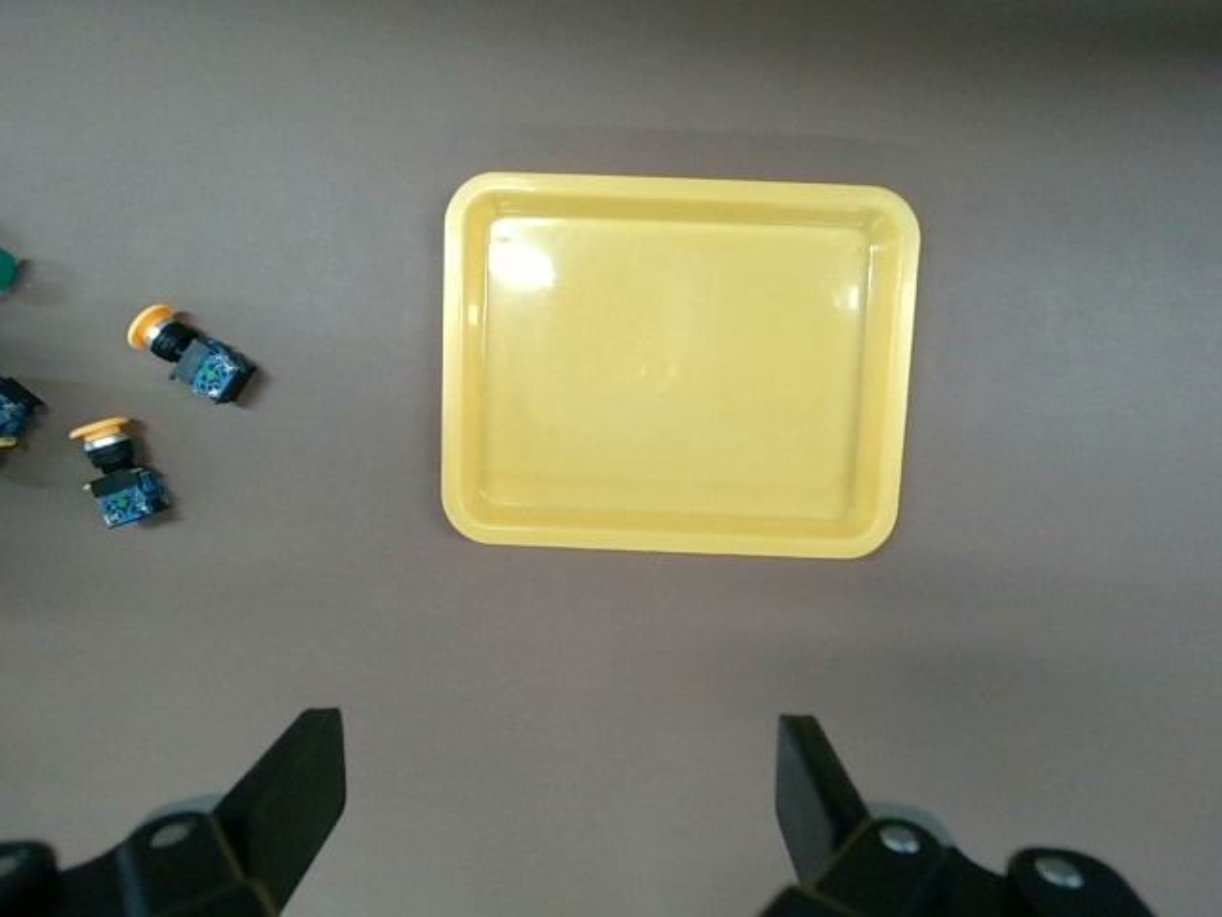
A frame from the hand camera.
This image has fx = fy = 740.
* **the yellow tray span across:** 33.8 cm
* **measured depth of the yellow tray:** 55.6 cm
